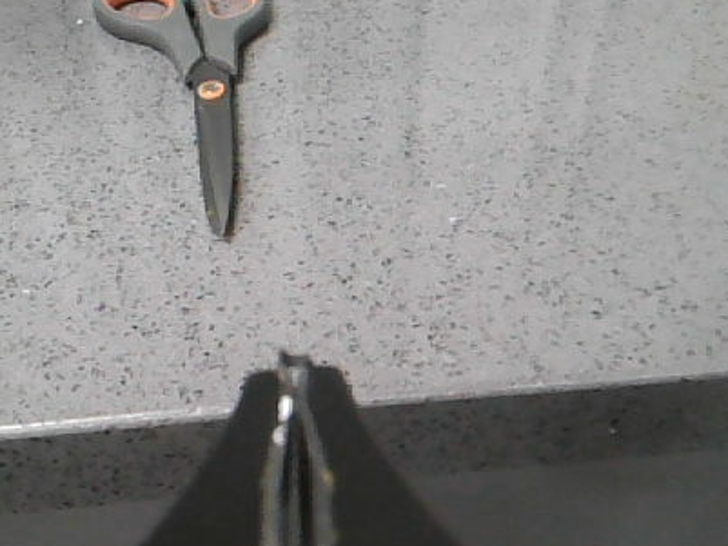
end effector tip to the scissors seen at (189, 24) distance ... 310 mm.
